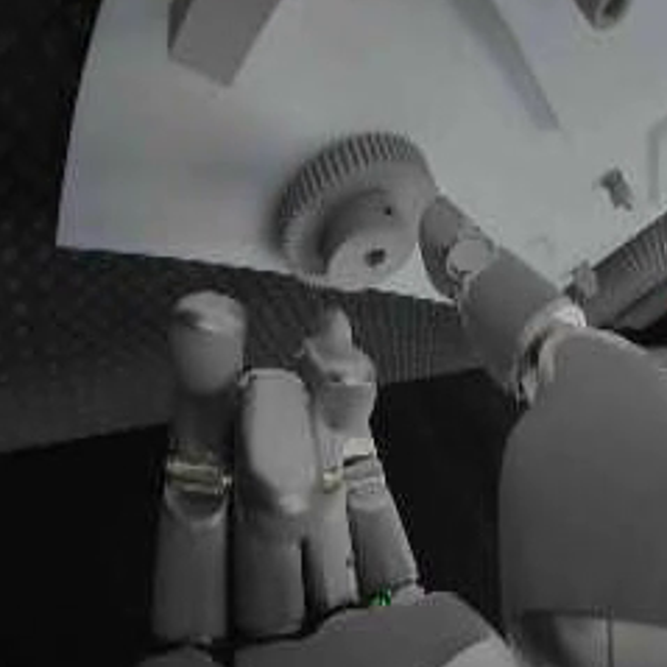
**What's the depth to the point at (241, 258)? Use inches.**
About 5.6 in.

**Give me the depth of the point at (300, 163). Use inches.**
Looks like 4.6 in.

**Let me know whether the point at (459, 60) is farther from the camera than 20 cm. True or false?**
false

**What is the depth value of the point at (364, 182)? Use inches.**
4.5 in.

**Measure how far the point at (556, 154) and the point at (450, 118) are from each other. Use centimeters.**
Close to 7.0 cm.

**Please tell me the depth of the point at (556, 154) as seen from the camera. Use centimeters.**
It's 14.8 cm away.

